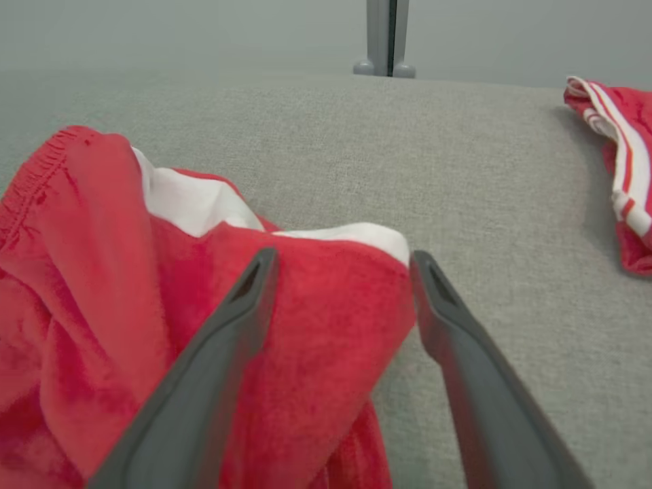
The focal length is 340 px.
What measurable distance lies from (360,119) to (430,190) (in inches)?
3.72

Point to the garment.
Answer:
(85, 306)

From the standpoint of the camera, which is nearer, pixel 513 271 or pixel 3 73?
pixel 513 271

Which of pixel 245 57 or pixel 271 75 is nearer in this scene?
pixel 271 75

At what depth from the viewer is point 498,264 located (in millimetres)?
167

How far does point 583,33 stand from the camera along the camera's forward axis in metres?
0.441

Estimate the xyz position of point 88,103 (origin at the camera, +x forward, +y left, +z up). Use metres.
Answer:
(0.323, 0.226, 0.135)

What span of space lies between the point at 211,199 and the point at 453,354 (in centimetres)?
14.4

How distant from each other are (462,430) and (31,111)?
1.436ft

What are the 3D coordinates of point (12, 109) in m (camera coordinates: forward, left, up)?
(0.335, 0.312, 0.134)

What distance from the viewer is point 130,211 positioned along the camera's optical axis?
14.3cm

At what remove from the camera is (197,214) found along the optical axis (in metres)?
0.167

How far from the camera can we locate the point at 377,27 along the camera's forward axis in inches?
20.74

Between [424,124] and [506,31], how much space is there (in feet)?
1.221

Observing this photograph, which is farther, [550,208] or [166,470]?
[550,208]

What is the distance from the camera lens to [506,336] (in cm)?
14.6

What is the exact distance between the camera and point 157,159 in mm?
244

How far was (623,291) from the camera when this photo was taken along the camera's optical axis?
0.152 meters
